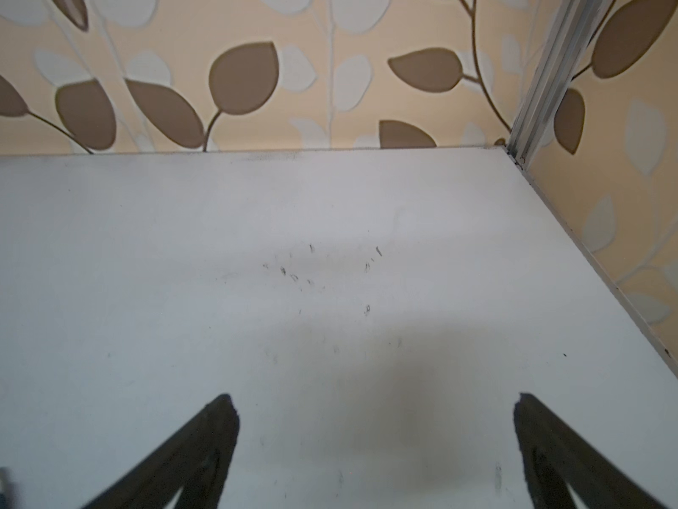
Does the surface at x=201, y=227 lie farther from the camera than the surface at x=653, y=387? yes
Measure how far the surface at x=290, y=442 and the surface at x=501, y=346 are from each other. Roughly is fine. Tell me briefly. ~175 mm
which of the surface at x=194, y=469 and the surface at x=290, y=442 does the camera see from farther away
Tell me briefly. The surface at x=290, y=442 is further.
